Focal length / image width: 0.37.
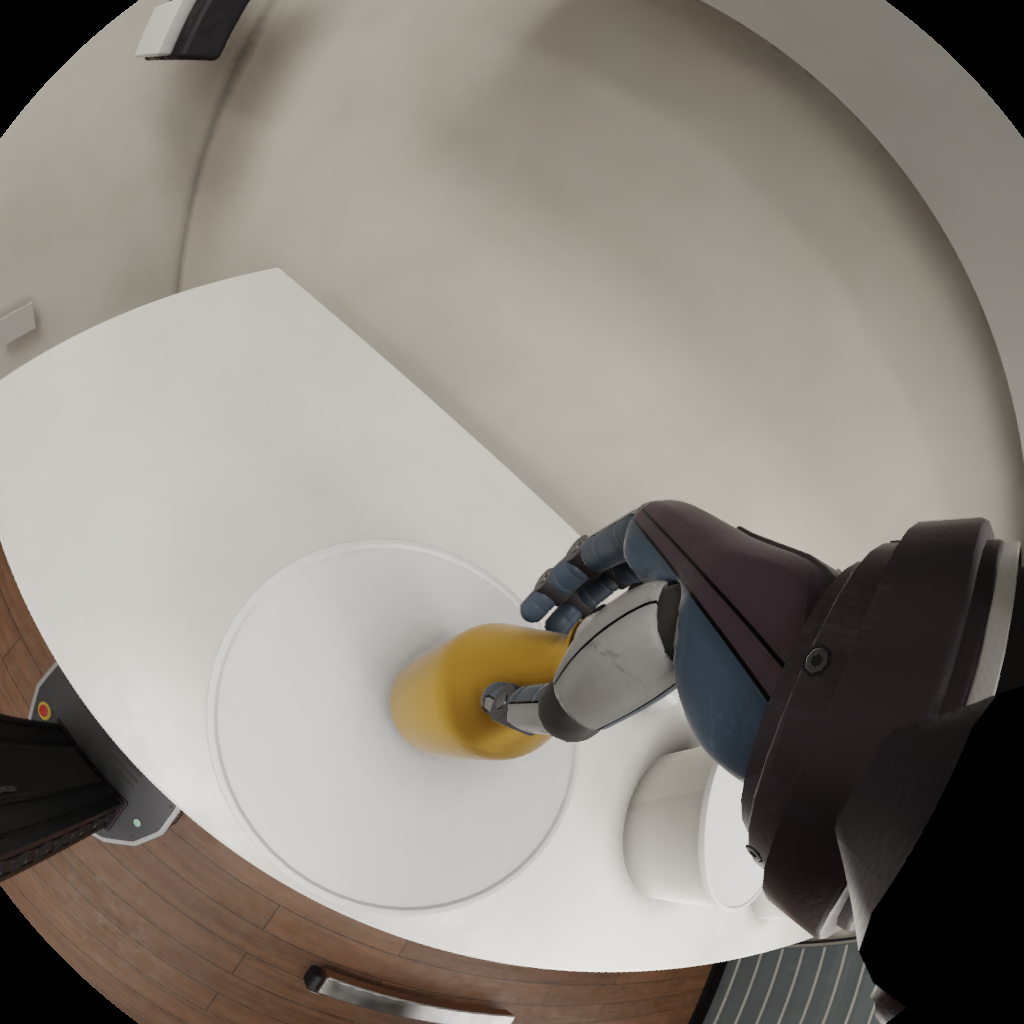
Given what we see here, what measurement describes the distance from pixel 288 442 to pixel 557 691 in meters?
0.429

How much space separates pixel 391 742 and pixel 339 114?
3.636ft

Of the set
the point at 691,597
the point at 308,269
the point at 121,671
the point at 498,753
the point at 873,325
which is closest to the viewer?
the point at 691,597

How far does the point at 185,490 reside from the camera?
0.945 feet

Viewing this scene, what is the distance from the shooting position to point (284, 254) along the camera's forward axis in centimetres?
72.3

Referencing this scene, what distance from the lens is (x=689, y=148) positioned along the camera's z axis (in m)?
0.353

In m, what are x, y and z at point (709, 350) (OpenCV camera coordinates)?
(0.332, -0.271, 0.543)

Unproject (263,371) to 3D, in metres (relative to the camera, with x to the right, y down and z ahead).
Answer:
(-0.333, -0.188, 0.412)

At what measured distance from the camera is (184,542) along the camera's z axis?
10.54 inches

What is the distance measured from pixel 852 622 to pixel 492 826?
256mm

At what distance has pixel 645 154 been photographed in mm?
388

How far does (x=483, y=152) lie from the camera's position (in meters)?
0.466

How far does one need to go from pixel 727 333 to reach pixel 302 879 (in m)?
0.787

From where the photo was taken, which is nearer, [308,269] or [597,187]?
[597,187]

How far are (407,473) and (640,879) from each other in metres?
0.619

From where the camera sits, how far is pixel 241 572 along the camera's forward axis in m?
0.294

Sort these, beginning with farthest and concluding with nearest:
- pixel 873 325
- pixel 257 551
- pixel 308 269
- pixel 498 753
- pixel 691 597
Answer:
pixel 308 269, pixel 873 325, pixel 257 551, pixel 498 753, pixel 691 597

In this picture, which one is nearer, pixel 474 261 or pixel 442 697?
pixel 442 697

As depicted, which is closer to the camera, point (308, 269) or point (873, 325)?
point (873, 325)

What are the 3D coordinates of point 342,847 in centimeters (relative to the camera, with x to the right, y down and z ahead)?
(-9.4, 18.5, 13.8)

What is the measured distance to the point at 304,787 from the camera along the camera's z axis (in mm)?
148

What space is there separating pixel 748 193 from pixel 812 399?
363 millimetres

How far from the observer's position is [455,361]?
74.6 centimetres
